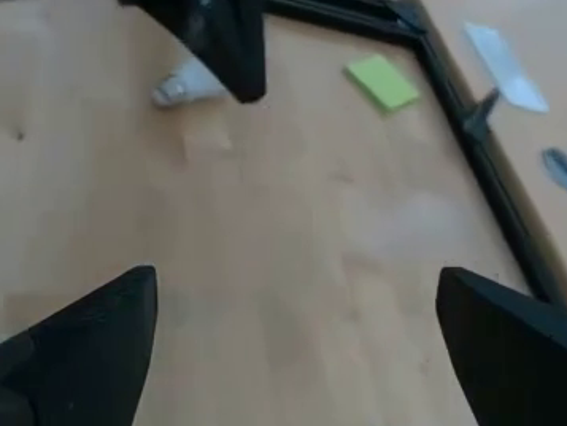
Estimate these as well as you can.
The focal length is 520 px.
Find the distance between the spot at pixel [42, 234] and the camera. Answer in cm. No need to be exact. Answer in a sentence. Answer: From where the picture was taken, the spot at pixel [42, 234] is about 35 cm away.
how far away is the spot at pixel [96, 347] from the camera in this shot
Answer in cm. No need to be exact. Answer in a sentence. Answer: From the look of it, the spot at pixel [96, 347] is 7 cm from the camera.
Roughly how far is the spot at pixel [96, 255] from the spot at pixel [89, 153] in the actual scene (cm)? No need to be exact. Answer in a sentence. Answer: The vector from the spot at pixel [96, 255] to the spot at pixel [89, 153] has a length of 9 cm.
In this picture, how far from the camera is the spot at pixel [72, 108] (cm)? No need to be exact. Answer in a sentence. Answer: Seen from the camera, the spot at pixel [72, 108] lies at a depth of 42 cm.
If I'm looking through this camera, how far away is the spot at pixel [89, 153] (cm)? No need to be exact. Answer in a sentence. Answer: The camera sees the spot at pixel [89, 153] at a depth of 41 cm.
I want to know how far the spot at pixel [561, 61] is from the spot at pixel [96, 347]. Answer in cm. No need to be exact. Answer in a sentence. Answer: Measured in 3D, the distance from the spot at pixel [561, 61] to the spot at pixel [96, 347] is 102 cm.
The spot at pixel [96, 255] is how far from the camera (cm)? No need to be exact. Use a full sentence. Answer: The camera's distance to the spot at pixel [96, 255] comes out to 36 cm.
